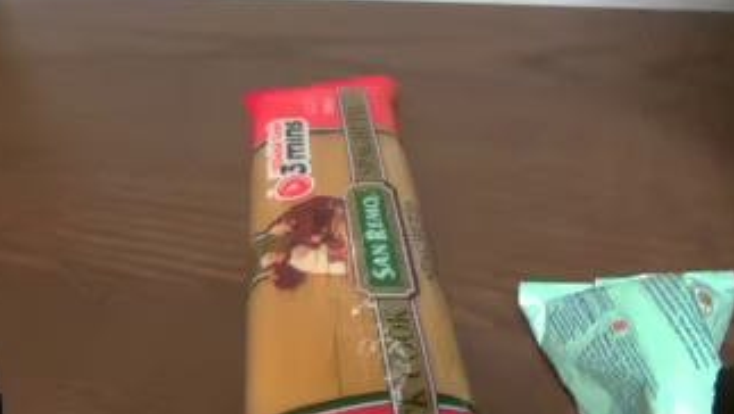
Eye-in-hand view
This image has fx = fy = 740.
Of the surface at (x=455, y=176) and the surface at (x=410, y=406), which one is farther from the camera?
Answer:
the surface at (x=455, y=176)
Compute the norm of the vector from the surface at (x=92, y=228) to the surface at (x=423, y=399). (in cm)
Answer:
22.8 cm
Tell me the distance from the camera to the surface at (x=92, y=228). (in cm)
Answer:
40.4 cm
